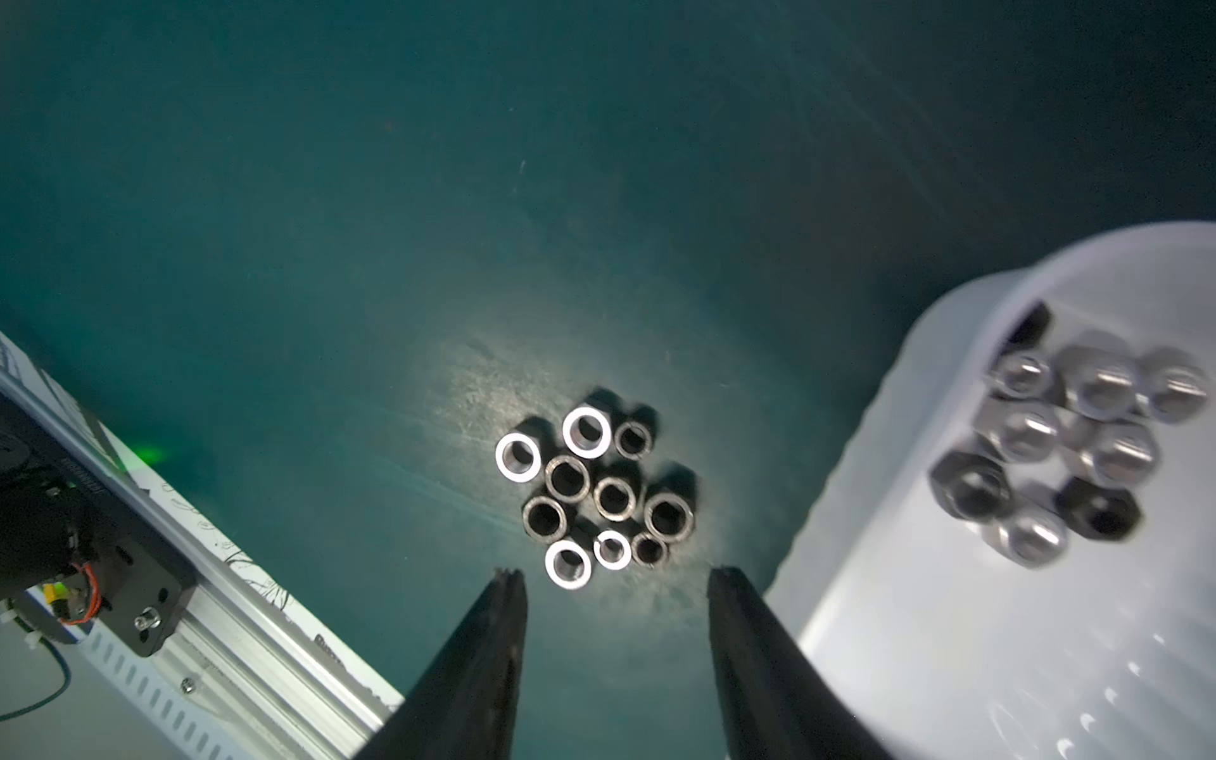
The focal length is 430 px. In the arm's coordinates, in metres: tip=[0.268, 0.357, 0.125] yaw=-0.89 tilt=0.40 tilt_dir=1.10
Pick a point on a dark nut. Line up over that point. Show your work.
Dark nut: at (1099, 513)
Going straight down, the gripper lands at: (647, 460)
Error right in the image ≈ 0.180 m
Error up in the image ≈ -0.010 m
Image right, in the arm's axes = (cos(yaw), sin(yaw)) = (cos(-0.89), sin(-0.89)) = (0.629, -0.777)
Image up, in the arm's axes = (-sin(yaw), cos(yaw)) = (0.777, 0.629)
Move = error right × image right + error up × image up = 0.180 × (0.629, -0.777) + (-0.010) × (0.777, 0.629) = (0.105, -0.146) m
Goal = tip + move = (0.268, 0.357) + (0.105, -0.146) = (0.373, 0.211) m
Length of the move = √(0.105² + (-0.146)²) = 0.180 m
Lined up before the move (within 0.02 m)? 0.180 ≥ 0.02, so no
